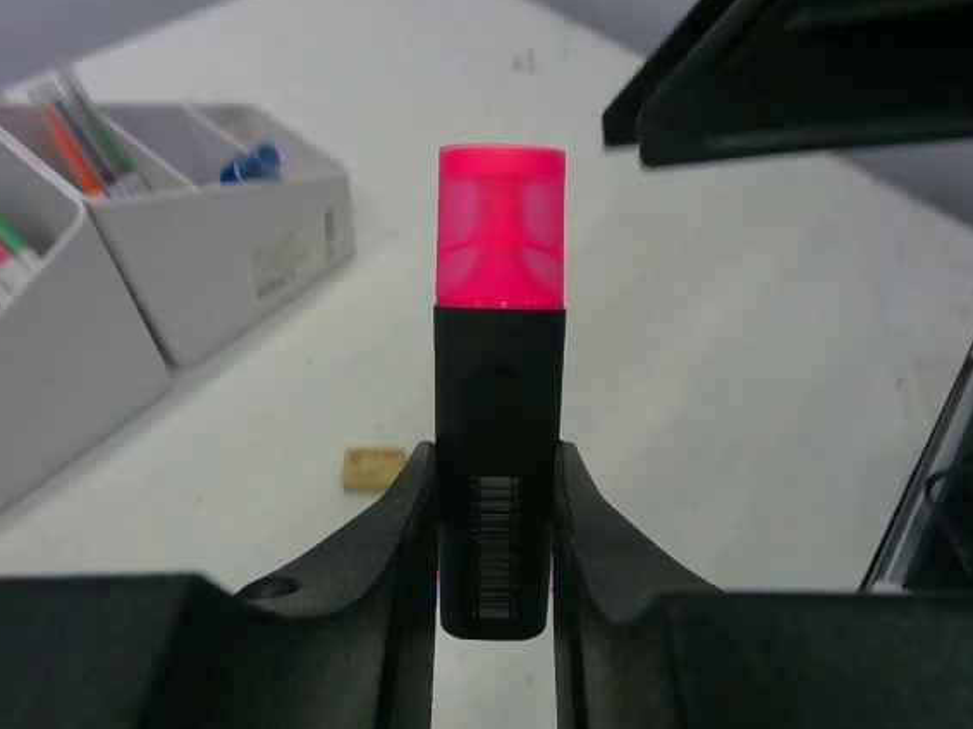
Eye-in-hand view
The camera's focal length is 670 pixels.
The highlighter is roughly 2.4 centimetres across.
The range from the camera to the highlighter is 12.7 centimetres.
The object referred to as the highlighter is roughly 9.6 centimetres long.
